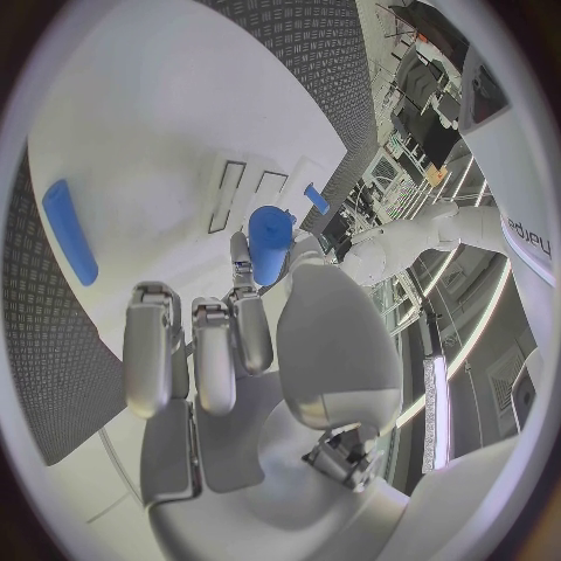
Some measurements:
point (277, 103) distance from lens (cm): 9.5
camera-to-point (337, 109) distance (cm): 14.5
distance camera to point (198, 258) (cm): 15.0
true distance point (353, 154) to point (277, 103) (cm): 29.3
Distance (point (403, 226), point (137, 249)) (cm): 49.2
